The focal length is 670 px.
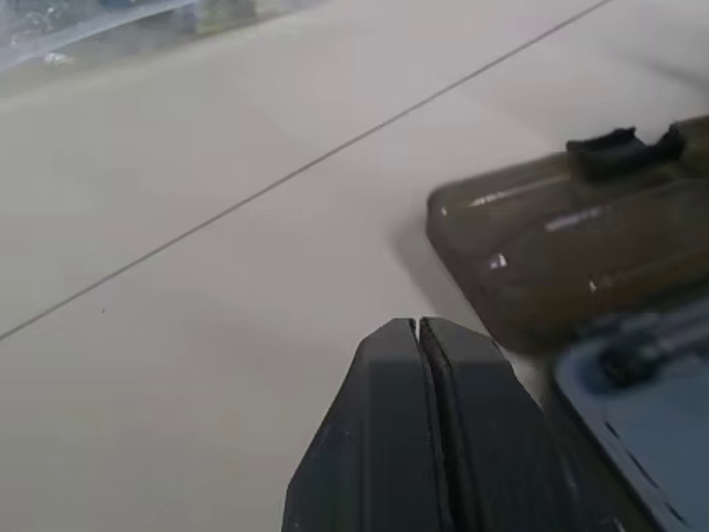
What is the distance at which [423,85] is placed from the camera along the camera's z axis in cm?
34.3

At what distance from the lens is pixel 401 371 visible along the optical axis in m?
0.075

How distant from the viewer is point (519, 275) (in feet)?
0.792

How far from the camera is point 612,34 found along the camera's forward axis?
37.4 centimetres

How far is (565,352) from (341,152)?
0.141 metres

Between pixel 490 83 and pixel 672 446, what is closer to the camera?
pixel 672 446

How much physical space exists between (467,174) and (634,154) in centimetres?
7.0

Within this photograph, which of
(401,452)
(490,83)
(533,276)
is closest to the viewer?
(401,452)

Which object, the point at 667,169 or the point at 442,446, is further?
the point at 667,169

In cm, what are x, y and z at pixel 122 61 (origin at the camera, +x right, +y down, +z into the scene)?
(-13.0, -11.4, 37.6)

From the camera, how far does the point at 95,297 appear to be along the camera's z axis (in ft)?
0.812

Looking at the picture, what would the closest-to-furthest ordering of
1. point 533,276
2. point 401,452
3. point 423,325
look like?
point 401,452
point 423,325
point 533,276

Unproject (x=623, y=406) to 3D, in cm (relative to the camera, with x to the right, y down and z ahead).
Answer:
(8.0, 4.2, 19.6)

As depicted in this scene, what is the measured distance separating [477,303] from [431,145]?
0.314 ft

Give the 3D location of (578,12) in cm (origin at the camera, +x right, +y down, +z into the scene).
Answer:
(13.1, -14.9, 39.5)

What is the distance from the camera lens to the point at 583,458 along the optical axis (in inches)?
7.58

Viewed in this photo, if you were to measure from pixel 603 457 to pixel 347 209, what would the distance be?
14.0 centimetres

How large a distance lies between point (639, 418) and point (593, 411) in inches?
0.51

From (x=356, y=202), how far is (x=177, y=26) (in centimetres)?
18.0

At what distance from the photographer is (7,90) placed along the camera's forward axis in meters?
0.359

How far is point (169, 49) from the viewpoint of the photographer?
0.384 metres

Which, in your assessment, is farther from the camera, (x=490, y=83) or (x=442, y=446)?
(x=490, y=83)

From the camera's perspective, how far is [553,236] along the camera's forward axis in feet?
0.836
